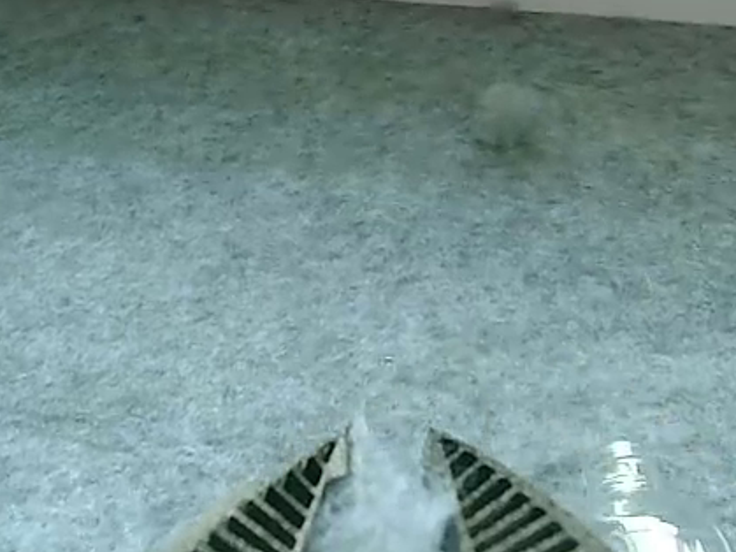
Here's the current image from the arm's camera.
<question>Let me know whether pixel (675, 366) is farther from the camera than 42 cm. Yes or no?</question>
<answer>No.</answer>
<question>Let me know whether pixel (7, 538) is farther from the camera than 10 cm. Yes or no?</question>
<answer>Yes.</answer>
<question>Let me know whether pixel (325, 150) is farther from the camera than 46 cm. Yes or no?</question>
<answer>No.</answer>
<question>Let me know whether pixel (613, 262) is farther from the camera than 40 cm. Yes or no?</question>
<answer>No.</answer>
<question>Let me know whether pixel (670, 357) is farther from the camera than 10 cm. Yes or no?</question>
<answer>Yes.</answer>
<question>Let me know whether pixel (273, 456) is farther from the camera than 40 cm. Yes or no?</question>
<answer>No.</answer>
